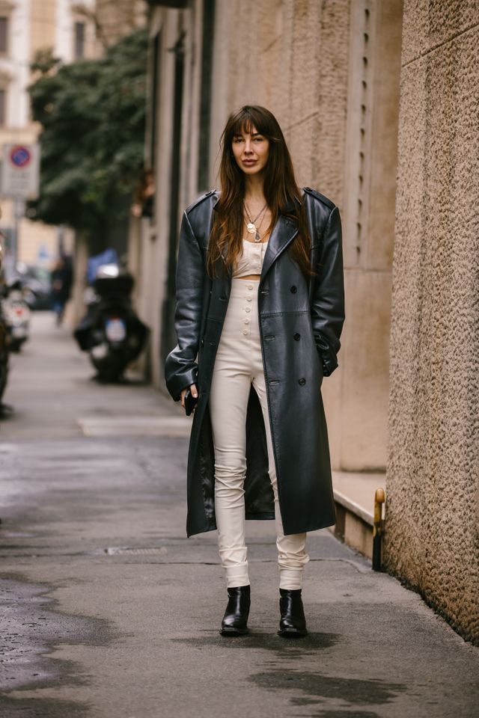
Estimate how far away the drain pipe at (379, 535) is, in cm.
621.7
